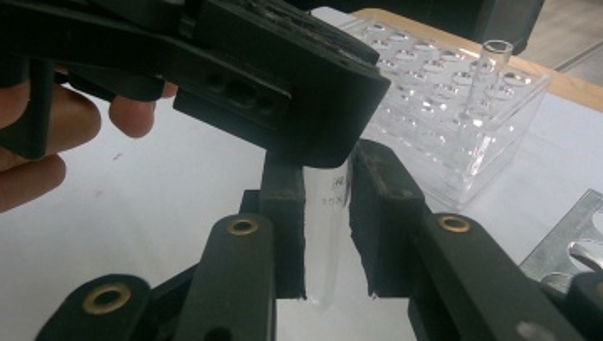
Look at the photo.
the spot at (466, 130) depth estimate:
21.8 cm.
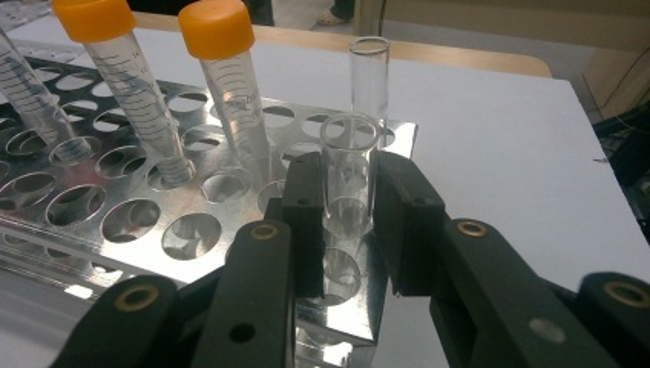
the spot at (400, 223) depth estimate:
7.7 cm.
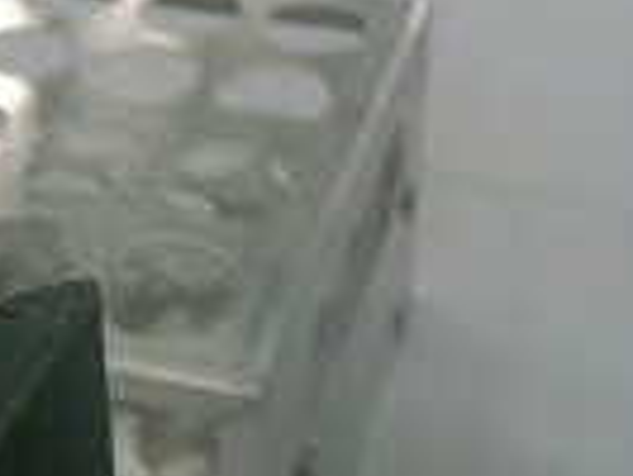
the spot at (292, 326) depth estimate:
13.6 cm.
